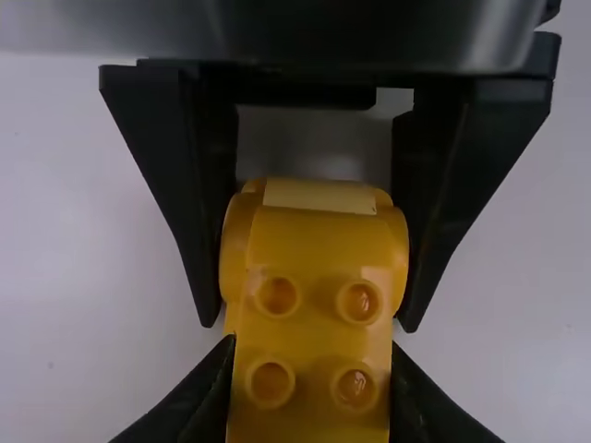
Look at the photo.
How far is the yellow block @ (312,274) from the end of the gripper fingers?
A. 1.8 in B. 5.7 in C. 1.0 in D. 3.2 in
C. 1.0 in

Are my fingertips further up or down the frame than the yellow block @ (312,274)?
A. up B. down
B. down

